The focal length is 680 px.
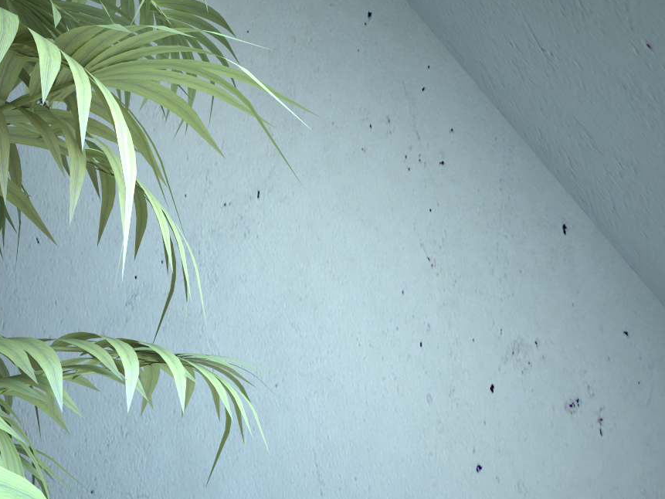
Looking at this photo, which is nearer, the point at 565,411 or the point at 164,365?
the point at 164,365

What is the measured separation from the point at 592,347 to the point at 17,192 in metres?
1.27

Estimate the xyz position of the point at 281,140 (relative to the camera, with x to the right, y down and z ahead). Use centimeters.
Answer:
(-11, -23, 145)

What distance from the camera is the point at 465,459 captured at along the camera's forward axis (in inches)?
55.4

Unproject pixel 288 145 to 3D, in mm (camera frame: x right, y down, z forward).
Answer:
(-93, -219, 1449)

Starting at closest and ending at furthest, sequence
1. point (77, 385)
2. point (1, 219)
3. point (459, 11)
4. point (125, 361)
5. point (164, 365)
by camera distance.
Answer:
1. point (125, 361)
2. point (164, 365)
3. point (1, 219)
4. point (459, 11)
5. point (77, 385)

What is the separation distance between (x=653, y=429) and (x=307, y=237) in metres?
0.83

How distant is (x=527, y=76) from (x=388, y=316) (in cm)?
55

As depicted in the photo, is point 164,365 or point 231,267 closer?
point 164,365

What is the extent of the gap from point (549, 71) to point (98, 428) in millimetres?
1103

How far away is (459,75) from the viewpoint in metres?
1.47

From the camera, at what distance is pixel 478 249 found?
1.44 meters

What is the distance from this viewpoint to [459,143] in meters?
1.46

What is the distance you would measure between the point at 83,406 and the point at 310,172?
0.66m

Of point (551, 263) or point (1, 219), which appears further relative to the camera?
point (551, 263)

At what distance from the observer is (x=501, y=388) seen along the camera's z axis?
142 centimetres

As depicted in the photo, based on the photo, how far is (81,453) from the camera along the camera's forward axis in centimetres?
139

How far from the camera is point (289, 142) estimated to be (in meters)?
1.45

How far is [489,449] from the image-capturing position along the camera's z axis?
1.41 metres

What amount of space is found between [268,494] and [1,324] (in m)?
0.64

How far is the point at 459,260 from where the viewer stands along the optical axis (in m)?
1.44

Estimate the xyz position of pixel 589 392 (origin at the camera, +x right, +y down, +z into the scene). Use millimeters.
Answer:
(541, 300, 1425)

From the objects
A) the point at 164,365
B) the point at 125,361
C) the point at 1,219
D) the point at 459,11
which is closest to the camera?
the point at 125,361
